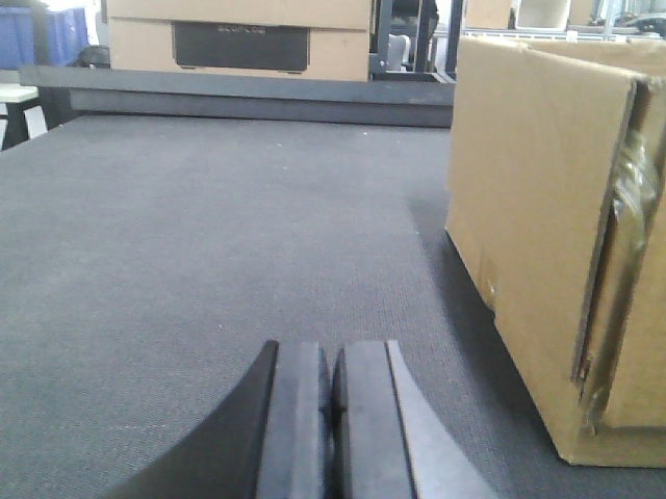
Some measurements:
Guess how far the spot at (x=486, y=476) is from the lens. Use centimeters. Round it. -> 26 cm
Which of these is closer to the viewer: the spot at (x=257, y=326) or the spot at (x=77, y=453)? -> the spot at (x=77, y=453)
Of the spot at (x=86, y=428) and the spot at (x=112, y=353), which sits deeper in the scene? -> the spot at (x=112, y=353)
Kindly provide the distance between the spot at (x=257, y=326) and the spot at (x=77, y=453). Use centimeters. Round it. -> 14 cm
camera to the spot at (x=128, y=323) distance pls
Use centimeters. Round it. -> 37 cm
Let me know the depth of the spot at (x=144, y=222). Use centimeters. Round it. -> 54 cm
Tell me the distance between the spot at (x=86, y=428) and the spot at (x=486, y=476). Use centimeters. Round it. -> 21 cm
